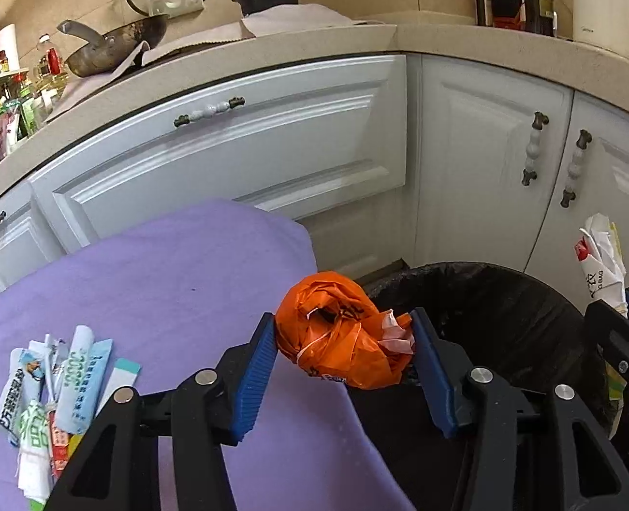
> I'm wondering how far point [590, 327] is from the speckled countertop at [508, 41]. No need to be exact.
They're about 40 centimeters apart.
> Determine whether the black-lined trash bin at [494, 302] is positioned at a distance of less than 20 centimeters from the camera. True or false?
False.
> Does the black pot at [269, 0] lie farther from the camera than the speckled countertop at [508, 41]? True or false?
True.
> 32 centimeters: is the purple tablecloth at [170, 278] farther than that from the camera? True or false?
False.
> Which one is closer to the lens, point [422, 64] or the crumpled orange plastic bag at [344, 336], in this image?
The crumpled orange plastic bag at [344, 336], it seems.
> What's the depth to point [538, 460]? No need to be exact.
5 centimeters.
